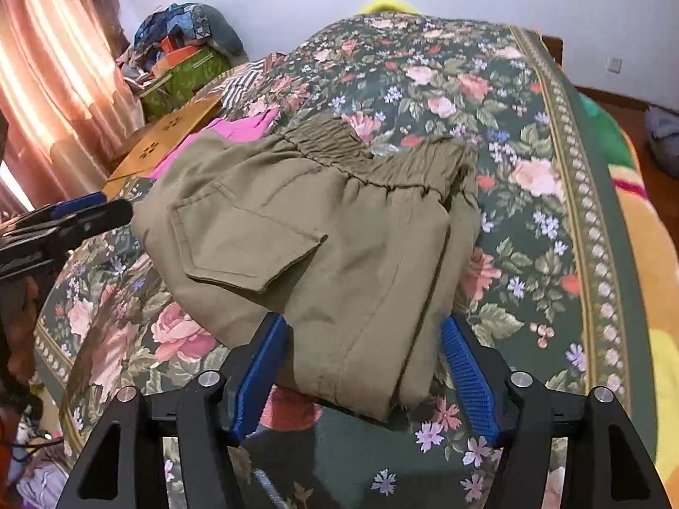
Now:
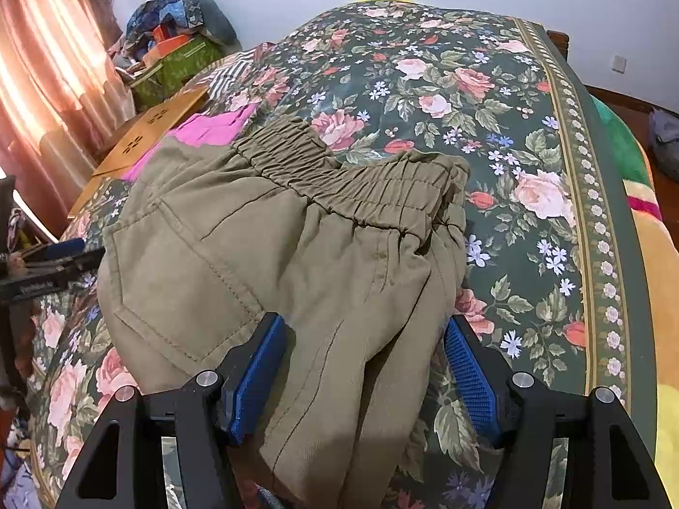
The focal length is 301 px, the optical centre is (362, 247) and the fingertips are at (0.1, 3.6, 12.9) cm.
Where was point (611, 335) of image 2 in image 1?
[602, 285]
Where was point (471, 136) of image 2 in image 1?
[473, 131]
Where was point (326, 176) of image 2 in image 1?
[362, 162]
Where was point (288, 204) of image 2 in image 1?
[332, 178]
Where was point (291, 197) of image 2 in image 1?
[335, 173]
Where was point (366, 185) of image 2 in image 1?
[395, 165]
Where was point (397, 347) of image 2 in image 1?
[433, 275]
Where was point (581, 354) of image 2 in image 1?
[576, 300]
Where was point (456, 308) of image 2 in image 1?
[471, 261]
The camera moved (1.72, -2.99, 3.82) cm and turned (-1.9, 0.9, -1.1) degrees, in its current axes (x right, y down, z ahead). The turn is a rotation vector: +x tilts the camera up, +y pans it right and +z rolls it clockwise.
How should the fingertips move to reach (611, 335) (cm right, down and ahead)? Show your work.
Same point in image 1: (602, 285)
Lens distortion: too large to triangulate
Depth by eye ≈ 13.7 cm
Right of the camera ≈ 16.0 cm
Down from the camera ≈ 5.7 cm
From the fingertips = (right, down, depth) - fingertips = (16.0, 5.7, 13.7) - (0.1, 3.6, 12.9) = (15.9, 2.1, 0.8) cm
Between the fingers? no
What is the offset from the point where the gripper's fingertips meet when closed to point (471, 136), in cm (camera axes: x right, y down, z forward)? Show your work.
Same point in image 1: (473, 131)
Lens distortion: too large to triangulate
Depth by eye ≈ 25.8 cm
Right of the camera ≈ 10.3 cm
Down from the camera ≈ -10.6 cm
From the fingertips = (right, down, depth) - fingertips = (10.3, -10.6, 25.8) - (0.1, 3.6, 12.9) = (10.2, -14.2, 12.9) cm
Between the fingers? no
